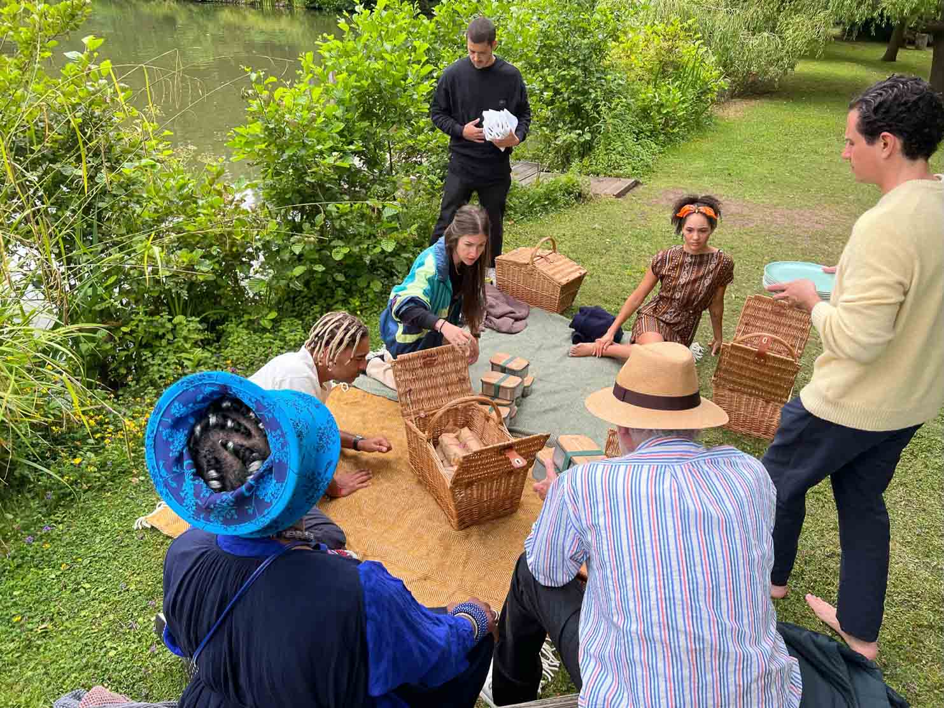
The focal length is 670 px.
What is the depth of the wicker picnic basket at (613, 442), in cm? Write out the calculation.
Opposite edges: (608, 428), (613, 457)
Physical span ≈ 15.9 cm
Span in pixels = √((613 - 608)² + (457 - 428)²) = 29 px
Distance = focal length × physical span / span in pixels = 670 × 15.9 / 29 = 367.3 cm
